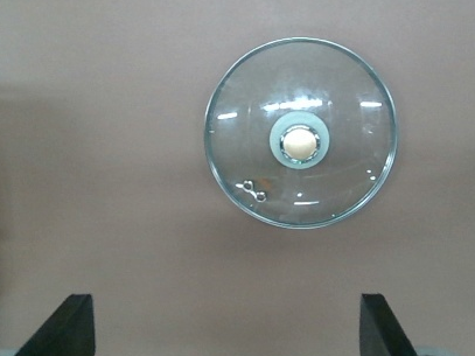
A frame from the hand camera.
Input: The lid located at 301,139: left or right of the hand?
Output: right
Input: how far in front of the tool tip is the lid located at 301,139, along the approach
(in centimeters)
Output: approx. 36.0 cm
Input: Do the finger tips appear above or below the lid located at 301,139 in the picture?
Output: below
